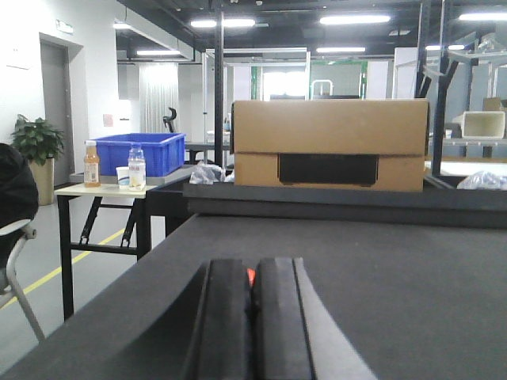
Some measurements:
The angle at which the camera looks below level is 11 degrees.
